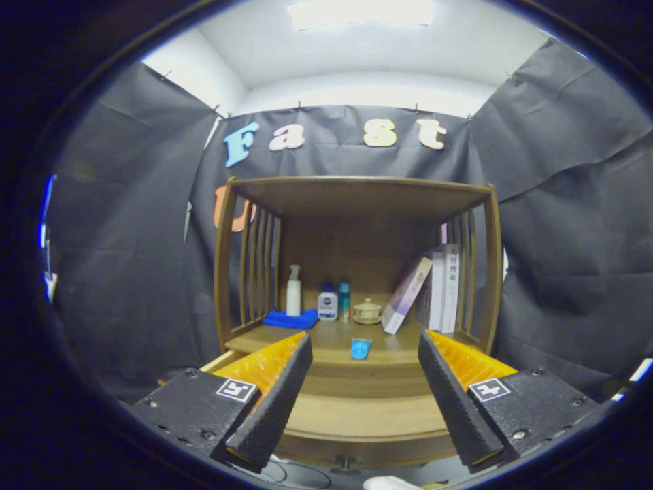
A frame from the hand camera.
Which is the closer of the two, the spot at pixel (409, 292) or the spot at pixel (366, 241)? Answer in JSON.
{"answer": "spot at pixel (409, 292)"}

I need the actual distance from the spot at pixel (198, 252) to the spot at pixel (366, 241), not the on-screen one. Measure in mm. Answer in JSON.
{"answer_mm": 897}

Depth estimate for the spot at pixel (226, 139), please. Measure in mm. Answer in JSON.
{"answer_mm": 1105}

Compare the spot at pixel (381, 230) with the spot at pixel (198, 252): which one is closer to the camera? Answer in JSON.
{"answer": "spot at pixel (381, 230)"}

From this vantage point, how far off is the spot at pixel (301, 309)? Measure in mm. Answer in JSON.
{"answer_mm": 693}

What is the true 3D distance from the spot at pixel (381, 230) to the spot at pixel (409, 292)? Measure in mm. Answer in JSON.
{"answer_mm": 287}

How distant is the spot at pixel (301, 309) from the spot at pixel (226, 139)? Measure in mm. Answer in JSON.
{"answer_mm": 1211}

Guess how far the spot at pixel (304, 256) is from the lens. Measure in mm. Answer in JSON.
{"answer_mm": 724}

